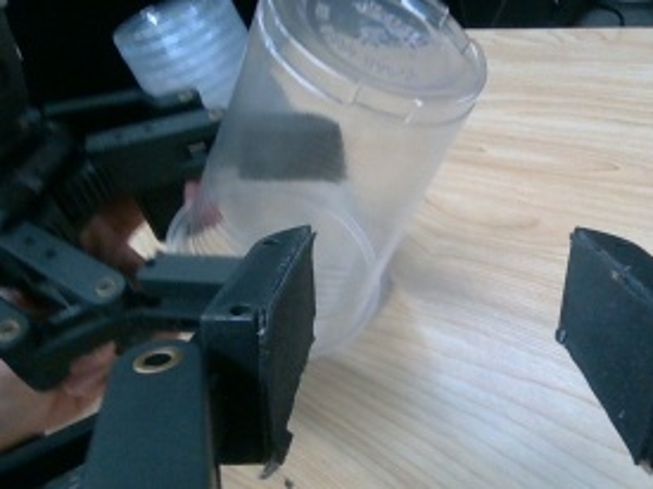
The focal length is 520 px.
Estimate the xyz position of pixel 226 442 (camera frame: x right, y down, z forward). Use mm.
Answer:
(-14, 28, 76)

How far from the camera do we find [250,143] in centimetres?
12.5

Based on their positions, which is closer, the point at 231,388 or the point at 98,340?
the point at 231,388

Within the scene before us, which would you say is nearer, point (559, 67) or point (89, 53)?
point (559, 67)

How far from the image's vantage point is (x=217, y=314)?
0.07m

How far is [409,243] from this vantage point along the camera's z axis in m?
0.34

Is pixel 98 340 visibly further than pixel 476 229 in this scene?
No

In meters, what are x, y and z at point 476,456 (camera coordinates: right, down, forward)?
(0.066, 0.094, 0.221)

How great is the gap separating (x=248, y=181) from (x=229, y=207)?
0.01 m

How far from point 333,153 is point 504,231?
22.6 cm

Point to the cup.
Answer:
(350, 138)

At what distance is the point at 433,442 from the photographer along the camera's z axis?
23.4 cm

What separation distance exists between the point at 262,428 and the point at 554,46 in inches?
18.82

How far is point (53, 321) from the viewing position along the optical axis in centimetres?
13.4

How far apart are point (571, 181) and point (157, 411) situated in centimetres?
31.7

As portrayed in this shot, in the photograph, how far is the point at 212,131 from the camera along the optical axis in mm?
182

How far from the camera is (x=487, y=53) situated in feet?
1.60

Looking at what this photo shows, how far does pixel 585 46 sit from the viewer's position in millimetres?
427
